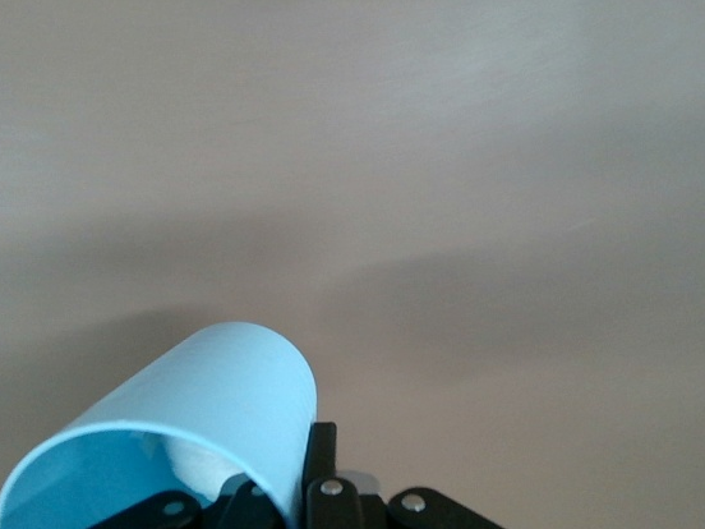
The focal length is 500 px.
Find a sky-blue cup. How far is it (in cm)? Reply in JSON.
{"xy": [224, 406], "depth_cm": 12.6}
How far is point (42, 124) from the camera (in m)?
0.260
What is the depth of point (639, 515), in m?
0.350
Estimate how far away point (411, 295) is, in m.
0.299
